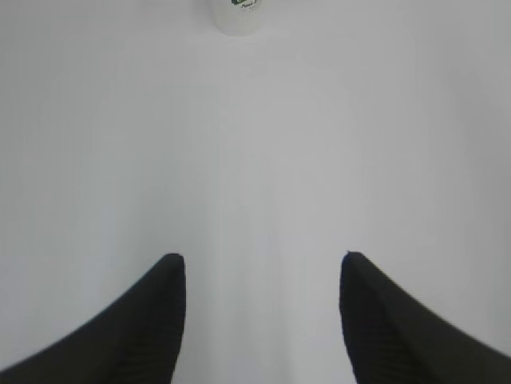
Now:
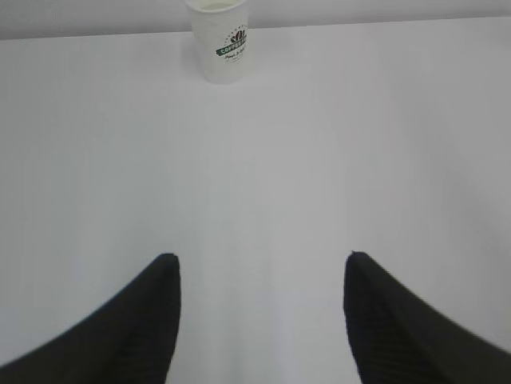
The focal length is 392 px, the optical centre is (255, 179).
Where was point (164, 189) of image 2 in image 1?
[176, 163]
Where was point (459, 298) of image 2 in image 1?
[494, 292]
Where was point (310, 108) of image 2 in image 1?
[337, 67]
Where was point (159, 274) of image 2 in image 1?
on the gripper
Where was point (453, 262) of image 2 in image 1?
[490, 252]
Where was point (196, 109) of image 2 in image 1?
[208, 67]
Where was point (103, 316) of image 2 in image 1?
on the gripper
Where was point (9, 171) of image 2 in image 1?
[9, 140]
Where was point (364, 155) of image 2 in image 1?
[396, 125]
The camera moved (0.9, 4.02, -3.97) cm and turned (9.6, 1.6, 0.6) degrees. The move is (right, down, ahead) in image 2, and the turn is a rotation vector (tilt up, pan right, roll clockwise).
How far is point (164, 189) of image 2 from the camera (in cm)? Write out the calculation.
Same point in image 1: (176, 163)
Lens distortion: small
Corrected for the turn = (176, 163) rotated by (-9.6, -1.6, -0.6) degrees = (164, 230)
Disparity in y = 230 - 189 = 41 px
Pixels from centre = 230 - 179 = 51 px
Depth = (focal length * move down - pixels from centre * move ahead) / disparity = (392 * 4.02 - 51 * (-3.97)) / 41 = (1575.84 - (-202.47)) / 41 = 1778.31 / 41 = 43.4 cm
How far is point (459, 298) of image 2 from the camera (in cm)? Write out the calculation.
Same point in image 1: (494, 292)
Lens distortion: small
Corrected for the turn = (494, 292) rotated by (-9.6, -1.6, -0.6) degrees = (496, 362)
Disparity in y = 362 - 298 = 64 px
Pixels from centre = 362 - 179 = 183 px
Depth = (focal length * move down - pixels from centre * move ahead) / disparity = (392 * 4.02 - 183 * (-3.97)) / 64 = (1575.84 - (-726.51)) / 64 = 2302.35 / 64 = 36.0 cm
